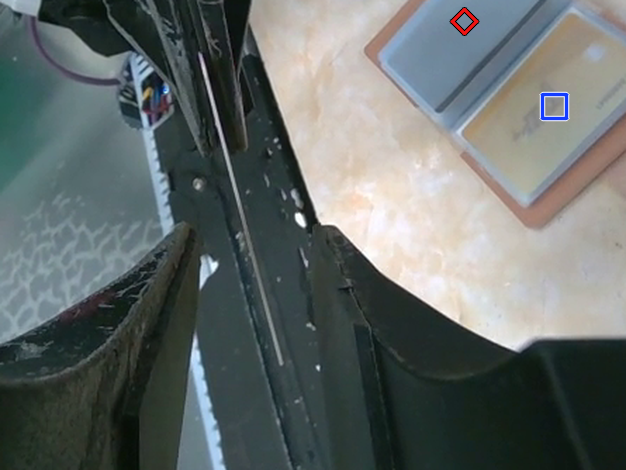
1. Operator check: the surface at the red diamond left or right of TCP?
right
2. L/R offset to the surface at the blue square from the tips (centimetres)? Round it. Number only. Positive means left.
-15
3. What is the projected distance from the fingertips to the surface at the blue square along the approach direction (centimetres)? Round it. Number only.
14
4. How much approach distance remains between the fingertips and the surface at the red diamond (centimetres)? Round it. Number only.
20
